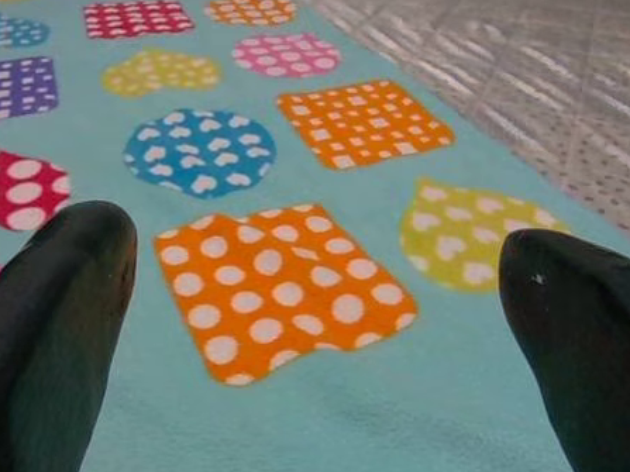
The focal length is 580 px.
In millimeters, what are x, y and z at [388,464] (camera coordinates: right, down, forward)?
(34, 108, 281)

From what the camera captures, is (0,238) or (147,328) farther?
(0,238)

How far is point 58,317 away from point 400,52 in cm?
69.5

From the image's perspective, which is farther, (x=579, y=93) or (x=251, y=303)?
(x=579, y=93)

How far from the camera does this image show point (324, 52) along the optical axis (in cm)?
67.7

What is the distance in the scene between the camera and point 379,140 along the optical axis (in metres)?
0.52

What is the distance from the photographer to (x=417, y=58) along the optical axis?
697 mm

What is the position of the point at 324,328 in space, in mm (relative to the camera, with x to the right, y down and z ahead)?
(5, 54, 344)

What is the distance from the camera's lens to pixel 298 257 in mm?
390

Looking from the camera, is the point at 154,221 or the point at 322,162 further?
the point at 322,162

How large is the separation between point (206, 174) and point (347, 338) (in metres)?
0.20

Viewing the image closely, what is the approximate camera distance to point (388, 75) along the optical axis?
2.079ft

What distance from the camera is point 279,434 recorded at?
11.37 inches

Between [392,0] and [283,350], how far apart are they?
27.46 inches

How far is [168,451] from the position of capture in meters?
0.28

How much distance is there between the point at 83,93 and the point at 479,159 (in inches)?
15.20

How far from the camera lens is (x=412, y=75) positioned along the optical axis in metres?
0.66
